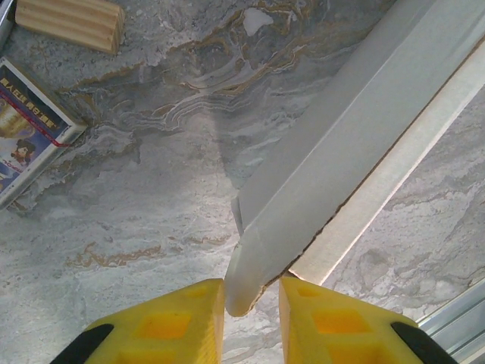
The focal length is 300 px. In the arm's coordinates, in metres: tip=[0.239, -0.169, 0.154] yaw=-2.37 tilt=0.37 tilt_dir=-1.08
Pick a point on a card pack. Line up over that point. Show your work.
Card pack: pixel (26, 128)
Where the gripper would land: (248, 286)
Offset right in the image: about -0.133 m
Offset up in the image: about 0.061 m
Image right, in the arm's axes = (cos(yaw), sin(yaw)) = (cos(-2.37), sin(-2.37)) = (-0.717, -0.697)
Image up, in the arm's axes = (-sin(yaw), cos(yaw)) = (0.697, -0.717)
Move = offset right * image right + offset up * image up = -0.133 * (-0.717, -0.697) + 0.061 * (0.697, -0.717) = (0.138, 0.049) m
Target = tip + move = (0.239, -0.169) + (0.138, 0.049) = (0.377, -0.120) m
Distance to move = sqrt(0.138^2 + 0.049^2) = 0.146 m
Lined up to begin with (within 0.02 m)? 0.146 >= 0.02, so no
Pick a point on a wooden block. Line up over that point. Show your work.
Wooden block: pixel (72, 21)
Where the gripper would land: (248, 286)
Offset right in the image: about -0.102 m
Offset up in the image: about 0.130 m
Image right, in the arm's axes = (cos(yaw), sin(yaw)) = (cos(-2.37), sin(-2.37)) = (-0.717, -0.697)
Image up, in the arm's axes = (-sin(yaw), cos(yaw)) = (0.697, -0.717)
Move = offset right * image right + offset up * image up = -0.102 * (-0.717, -0.697) + 0.130 * (0.697, -0.717) = (0.164, -0.022) m
Target = tip + move = (0.239, -0.169) + (0.164, -0.022) = (0.403, -0.191) m
Distance to move = sqrt(0.164^2 + (-0.022)^2) = 0.165 m
Lined up to begin with (within 0.02 m)? 0.165 >= 0.02, so no
